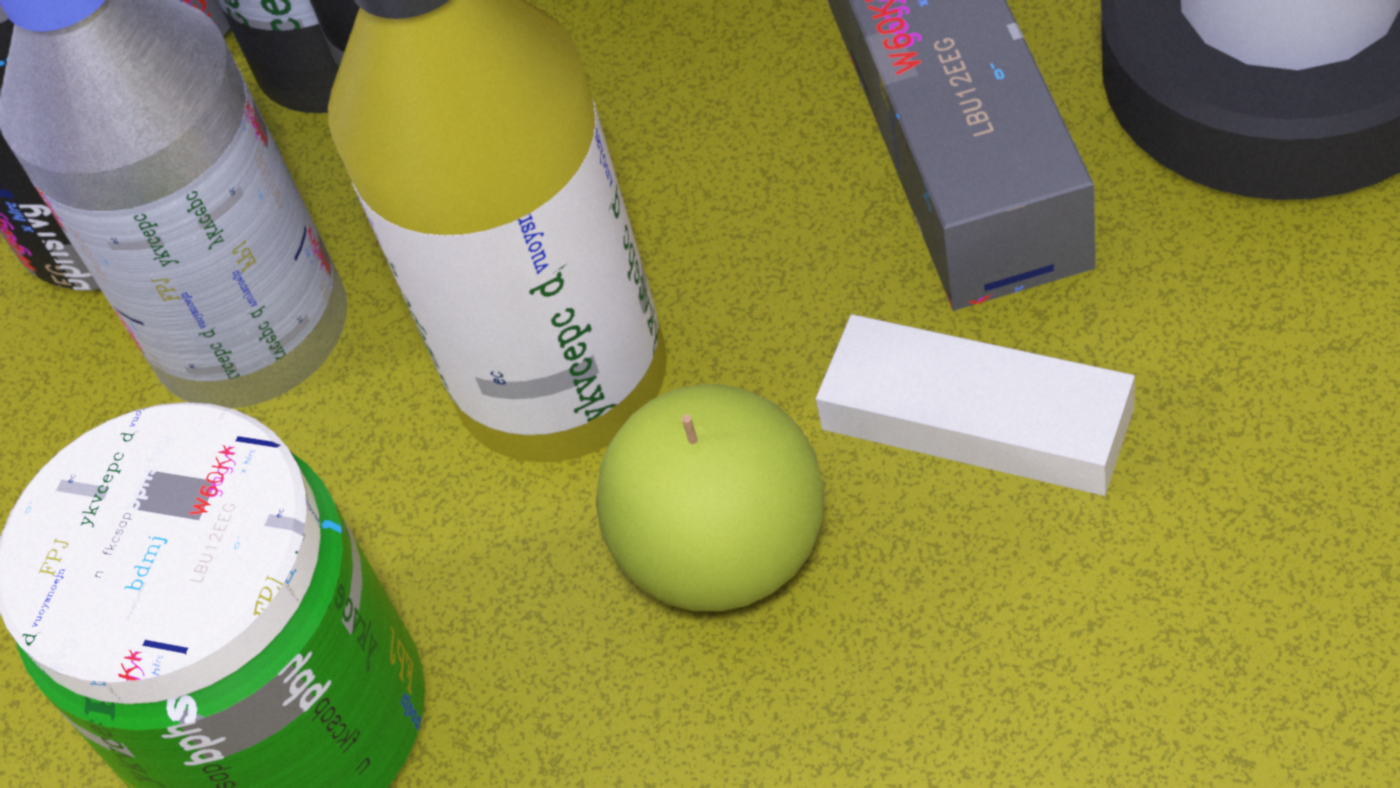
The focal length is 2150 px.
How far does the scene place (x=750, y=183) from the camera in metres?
0.675

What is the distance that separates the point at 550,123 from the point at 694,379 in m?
0.128

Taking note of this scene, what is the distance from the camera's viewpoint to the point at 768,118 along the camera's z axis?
0.690 metres

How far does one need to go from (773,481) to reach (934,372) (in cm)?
7.5

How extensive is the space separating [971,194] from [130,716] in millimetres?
269

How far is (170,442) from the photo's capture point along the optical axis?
1.719 ft

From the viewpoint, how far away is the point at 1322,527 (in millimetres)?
575

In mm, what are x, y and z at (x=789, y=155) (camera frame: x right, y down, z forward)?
(28, -75, 679)

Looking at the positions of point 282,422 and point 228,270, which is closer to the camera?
point 228,270

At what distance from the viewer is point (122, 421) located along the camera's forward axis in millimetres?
530

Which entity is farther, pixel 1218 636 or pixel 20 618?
pixel 1218 636

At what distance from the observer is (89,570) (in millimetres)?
506

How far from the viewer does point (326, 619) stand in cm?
51.4

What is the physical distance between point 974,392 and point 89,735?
251mm

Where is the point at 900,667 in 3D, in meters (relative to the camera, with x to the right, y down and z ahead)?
(0.053, 0.073, 0.572)

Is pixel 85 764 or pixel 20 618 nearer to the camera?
pixel 20 618

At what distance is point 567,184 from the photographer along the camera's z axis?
54.5 centimetres

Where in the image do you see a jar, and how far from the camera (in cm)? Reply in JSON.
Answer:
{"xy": [207, 610], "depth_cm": 49.5}
